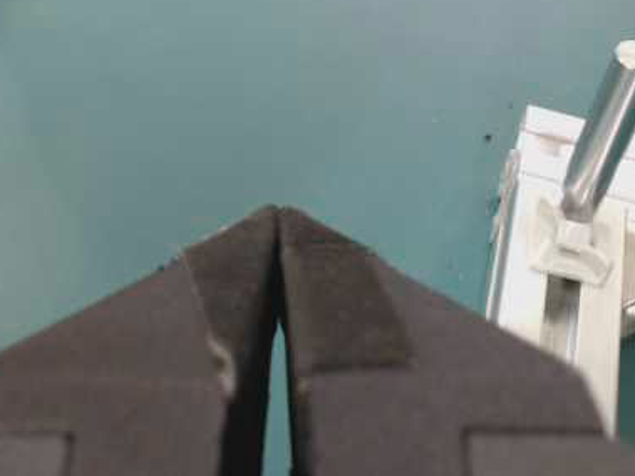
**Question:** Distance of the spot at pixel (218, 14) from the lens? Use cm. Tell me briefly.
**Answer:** The depth of the spot at pixel (218, 14) is 36.3 centimetres.

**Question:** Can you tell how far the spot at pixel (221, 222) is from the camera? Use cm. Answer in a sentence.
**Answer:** The spot at pixel (221, 222) appears at a camera distance of 30.3 centimetres.

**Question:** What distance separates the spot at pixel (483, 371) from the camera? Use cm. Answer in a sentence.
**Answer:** The estimated depth of the spot at pixel (483, 371) from the camera is 8.6 centimetres.

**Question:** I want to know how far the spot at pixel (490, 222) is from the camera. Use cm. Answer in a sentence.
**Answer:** Measured from the camera, the spot at pixel (490, 222) is 32.0 centimetres away.

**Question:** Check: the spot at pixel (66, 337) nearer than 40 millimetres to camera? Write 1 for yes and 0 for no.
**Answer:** 0

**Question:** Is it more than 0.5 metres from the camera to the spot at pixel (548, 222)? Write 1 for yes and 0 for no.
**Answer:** 0

